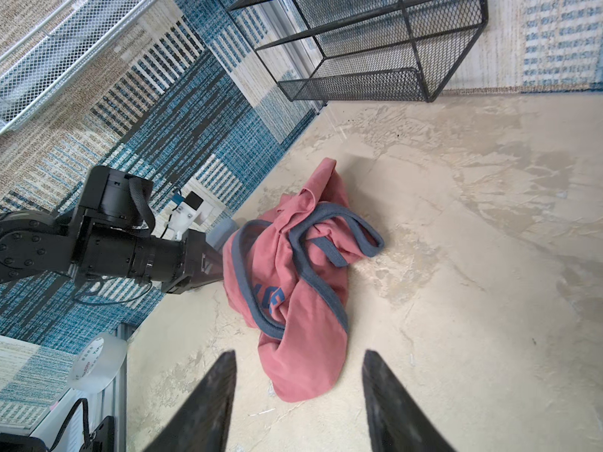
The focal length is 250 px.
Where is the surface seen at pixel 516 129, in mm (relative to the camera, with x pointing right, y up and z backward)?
(258, 109, -306)

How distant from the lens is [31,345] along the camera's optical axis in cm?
53.0

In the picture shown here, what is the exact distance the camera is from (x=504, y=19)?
0.307 m

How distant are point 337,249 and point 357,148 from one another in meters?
0.223

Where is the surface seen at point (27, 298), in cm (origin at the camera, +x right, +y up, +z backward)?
(-54.5, -13.6, -50.1)

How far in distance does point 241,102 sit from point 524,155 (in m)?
0.533

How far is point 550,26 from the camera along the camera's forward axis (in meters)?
0.284

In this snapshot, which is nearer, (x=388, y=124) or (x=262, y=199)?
(x=388, y=124)

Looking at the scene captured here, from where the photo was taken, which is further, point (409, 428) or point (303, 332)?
point (303, 332)

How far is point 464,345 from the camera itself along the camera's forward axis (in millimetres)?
223

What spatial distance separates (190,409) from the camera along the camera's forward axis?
0.217 feet

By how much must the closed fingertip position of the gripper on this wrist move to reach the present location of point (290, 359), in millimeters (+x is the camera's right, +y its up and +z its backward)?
(-8, -68, -145)

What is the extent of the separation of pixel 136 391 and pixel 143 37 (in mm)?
594

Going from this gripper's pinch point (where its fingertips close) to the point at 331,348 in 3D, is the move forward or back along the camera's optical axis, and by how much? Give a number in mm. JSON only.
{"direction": "forward", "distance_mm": 161}

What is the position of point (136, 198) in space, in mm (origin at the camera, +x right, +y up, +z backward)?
(-207, 32, -317)

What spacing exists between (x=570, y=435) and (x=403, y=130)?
0.371m

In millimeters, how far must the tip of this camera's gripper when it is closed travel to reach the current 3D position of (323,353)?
170

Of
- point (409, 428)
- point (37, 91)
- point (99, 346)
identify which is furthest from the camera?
point (99, 346)

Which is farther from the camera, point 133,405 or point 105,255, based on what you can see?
point 133,405

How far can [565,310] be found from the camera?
0.655ft

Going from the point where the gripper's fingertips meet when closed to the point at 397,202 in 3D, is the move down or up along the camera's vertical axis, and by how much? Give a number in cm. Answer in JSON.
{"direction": "up", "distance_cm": 7.9}

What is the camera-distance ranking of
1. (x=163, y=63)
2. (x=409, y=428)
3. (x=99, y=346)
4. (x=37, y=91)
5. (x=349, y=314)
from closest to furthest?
(x=409, y=428) < (x=349, y=314) < (x=37, y=91) < (x=163, y=63) < (x=99, y=346)

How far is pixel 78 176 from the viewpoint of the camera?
47.8 centimetres

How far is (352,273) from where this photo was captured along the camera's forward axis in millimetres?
326

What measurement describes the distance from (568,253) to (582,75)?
223 millimetres

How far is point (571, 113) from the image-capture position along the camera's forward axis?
278mm

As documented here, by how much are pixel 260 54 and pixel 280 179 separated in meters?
0.278
